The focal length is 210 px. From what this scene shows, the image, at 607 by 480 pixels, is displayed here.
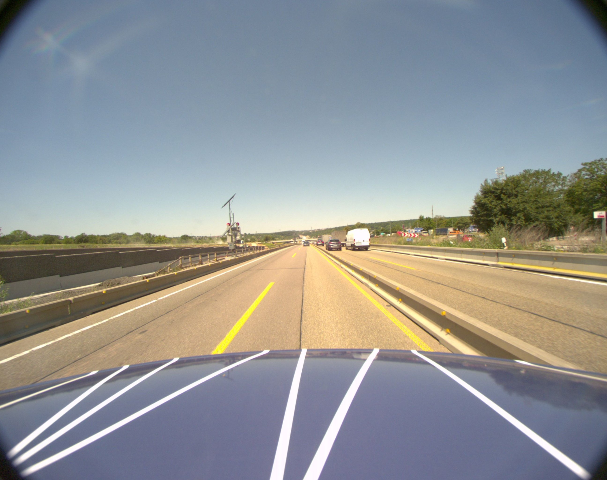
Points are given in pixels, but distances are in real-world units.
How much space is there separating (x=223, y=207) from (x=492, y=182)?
3588 centimetres

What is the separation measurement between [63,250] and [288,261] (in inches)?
3882

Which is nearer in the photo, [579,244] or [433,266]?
[579,244]

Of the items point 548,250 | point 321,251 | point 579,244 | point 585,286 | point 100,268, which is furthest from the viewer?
point 100,268

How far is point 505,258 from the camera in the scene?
377 inches

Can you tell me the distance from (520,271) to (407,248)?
10.2m

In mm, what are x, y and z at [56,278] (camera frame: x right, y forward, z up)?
(-35277, 30264, -5111)

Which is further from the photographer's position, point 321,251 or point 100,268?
point 100,268

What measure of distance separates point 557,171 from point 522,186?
1830 inches

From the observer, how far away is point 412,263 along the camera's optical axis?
13.1m

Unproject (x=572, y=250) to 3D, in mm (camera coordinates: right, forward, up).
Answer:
(9875, 7861, -296)

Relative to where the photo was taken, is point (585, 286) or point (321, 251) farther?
point (321, 251)

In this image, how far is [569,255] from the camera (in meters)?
7.91

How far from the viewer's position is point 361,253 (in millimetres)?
22748

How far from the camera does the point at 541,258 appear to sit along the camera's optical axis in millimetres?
8039

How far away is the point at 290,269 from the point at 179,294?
6032 millimetres

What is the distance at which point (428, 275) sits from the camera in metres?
9.18

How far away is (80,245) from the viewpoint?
78.3 m

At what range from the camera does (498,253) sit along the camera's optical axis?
987 cm

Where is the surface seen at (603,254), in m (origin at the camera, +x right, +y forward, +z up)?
(9.56, 6.81, -0.38)

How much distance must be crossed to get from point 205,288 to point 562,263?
12.9 m

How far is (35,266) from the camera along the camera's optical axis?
93.1 feet

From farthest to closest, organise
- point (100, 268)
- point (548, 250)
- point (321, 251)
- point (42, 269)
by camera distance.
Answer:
1. point (100, 268)
2. point (42, 269)
3. point (321, 251)
4. point (548, 250)
